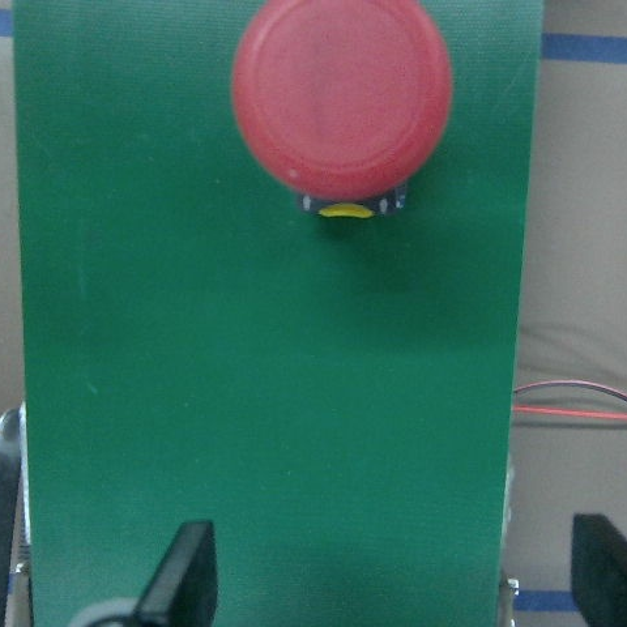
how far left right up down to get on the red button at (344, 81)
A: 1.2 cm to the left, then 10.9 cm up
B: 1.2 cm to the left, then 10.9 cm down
A
